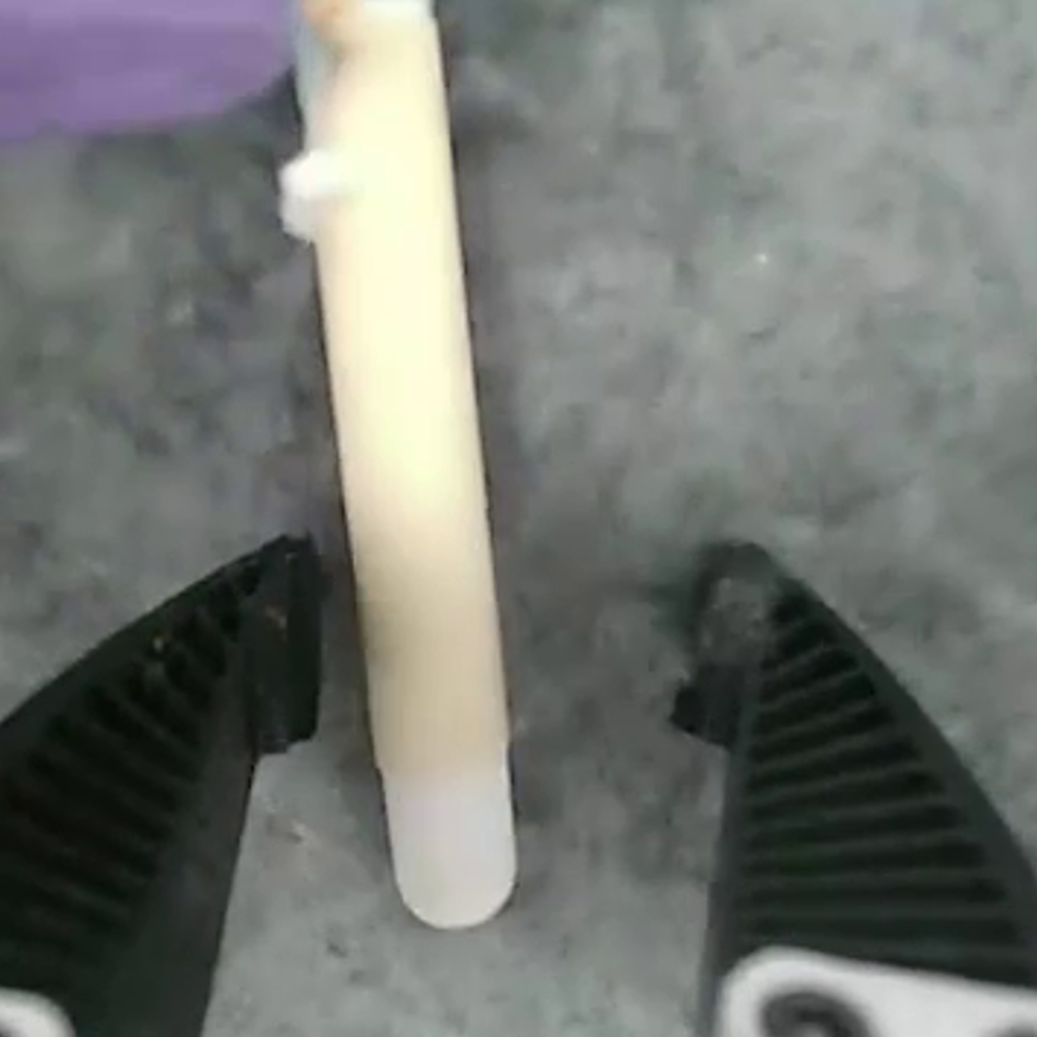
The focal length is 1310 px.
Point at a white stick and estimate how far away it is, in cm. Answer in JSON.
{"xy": [375, 179], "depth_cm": 11.1}
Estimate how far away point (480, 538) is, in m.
0.12
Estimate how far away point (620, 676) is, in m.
0.12
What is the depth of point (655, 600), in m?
0.12
